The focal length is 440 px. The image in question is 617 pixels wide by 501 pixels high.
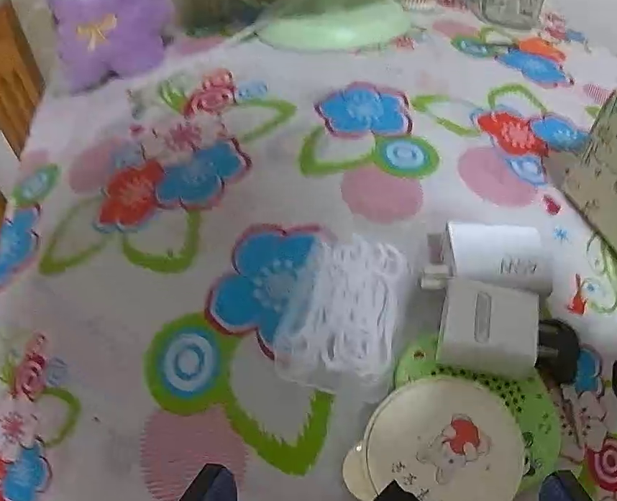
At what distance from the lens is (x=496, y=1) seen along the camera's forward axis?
460 mm

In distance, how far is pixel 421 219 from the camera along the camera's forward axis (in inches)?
10.84

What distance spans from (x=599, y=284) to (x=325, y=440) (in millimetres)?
197

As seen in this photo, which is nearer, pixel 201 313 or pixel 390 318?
pixel 390 318

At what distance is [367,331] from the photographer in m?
0.207

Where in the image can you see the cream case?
(439,460)

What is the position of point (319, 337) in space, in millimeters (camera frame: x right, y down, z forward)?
(5, 42, 212)

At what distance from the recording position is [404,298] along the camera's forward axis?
0.240 metres

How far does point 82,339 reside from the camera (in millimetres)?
243

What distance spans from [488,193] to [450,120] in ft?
0.290

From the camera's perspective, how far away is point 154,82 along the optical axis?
424 mm

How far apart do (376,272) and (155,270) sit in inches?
5.43

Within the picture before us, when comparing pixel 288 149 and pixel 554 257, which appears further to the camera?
pixel 288 149

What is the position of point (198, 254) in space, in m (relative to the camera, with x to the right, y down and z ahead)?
(-0.069, 0.001, 0.272)

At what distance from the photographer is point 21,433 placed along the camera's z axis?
0.683ft

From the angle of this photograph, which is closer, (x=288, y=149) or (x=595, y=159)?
(x=595, y=159)

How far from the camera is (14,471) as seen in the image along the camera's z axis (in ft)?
0.637

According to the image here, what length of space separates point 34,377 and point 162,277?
0.104 metres
